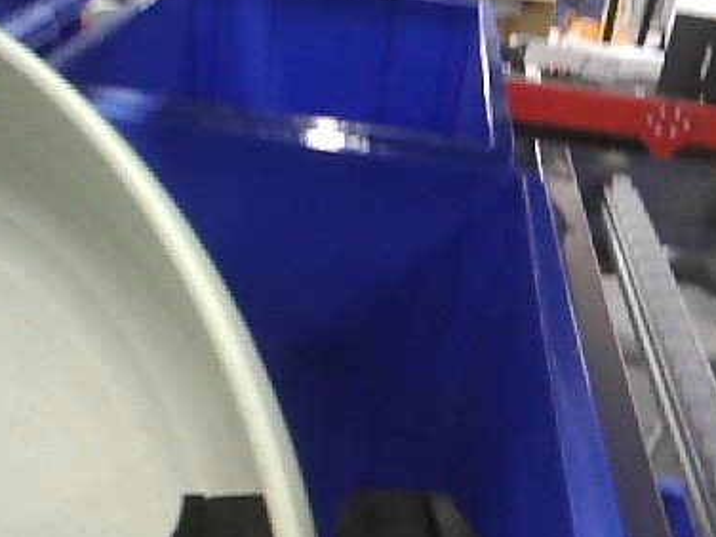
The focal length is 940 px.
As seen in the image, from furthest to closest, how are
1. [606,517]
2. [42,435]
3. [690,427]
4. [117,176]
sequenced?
[690,427]
[606,517]
[42,435]
[117,176]

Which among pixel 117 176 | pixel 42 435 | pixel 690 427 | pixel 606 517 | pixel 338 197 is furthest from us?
pixel 690 427

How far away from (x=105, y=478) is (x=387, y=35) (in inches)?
39.19

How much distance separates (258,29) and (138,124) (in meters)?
0.58

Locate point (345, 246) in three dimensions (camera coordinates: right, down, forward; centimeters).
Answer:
(-0.8, -1.4, 59.0)

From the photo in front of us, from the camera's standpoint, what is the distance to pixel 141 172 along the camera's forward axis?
0.13 m

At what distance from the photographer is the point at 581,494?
301 mm

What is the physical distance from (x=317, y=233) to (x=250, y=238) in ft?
0.14

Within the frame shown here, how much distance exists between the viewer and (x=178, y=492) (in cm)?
15.7

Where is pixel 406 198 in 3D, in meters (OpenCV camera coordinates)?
(0.029, -0.042, 0.571)

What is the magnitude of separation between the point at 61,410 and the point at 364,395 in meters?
0.48

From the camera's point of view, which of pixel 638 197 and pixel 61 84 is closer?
pixel 61 84

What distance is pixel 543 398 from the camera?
37.2cm

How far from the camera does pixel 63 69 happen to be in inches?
24.68

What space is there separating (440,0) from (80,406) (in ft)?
3.27

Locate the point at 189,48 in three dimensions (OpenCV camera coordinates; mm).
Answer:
(-183, -238, 1023)

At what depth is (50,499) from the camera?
167mm

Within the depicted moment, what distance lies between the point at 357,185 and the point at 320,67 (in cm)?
58.5

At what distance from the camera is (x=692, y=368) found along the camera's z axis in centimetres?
85.4

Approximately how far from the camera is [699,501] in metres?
0.66

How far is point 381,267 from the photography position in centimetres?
59.6

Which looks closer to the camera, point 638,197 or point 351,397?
point 351,397

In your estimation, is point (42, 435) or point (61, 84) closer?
point (61, 84)
